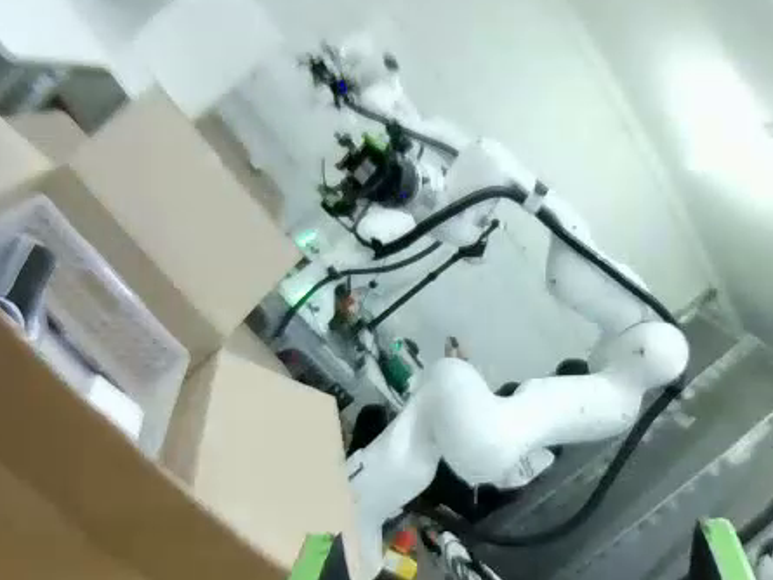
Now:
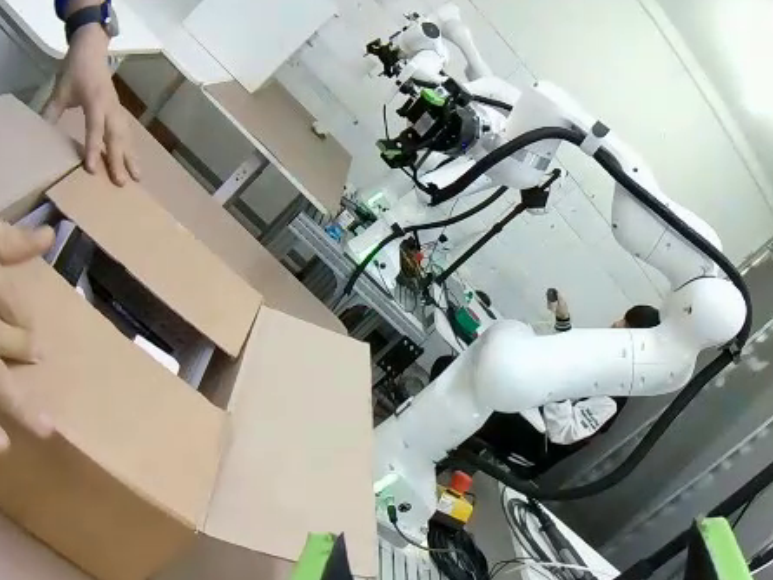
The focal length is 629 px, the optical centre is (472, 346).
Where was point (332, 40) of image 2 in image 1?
[275, 75]
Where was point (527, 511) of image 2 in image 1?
[469, 569]
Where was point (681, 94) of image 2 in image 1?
[622, 150]
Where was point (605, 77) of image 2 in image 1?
[547, 129]
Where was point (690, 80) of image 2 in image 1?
[631, 137]
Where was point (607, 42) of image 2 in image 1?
[551, 95]
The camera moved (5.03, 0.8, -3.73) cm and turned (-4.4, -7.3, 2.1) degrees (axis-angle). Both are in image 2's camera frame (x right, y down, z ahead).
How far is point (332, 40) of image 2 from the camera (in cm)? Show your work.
Same point in image 1: (275, 75)
Lens distortion: too large to triangulate
Depth by eye: about 268.4 cm
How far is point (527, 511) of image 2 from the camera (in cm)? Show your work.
Same point in image 1: (469, 569)
Lens distortion: too large to triangulate
Depth by eye: about 127.7 cm
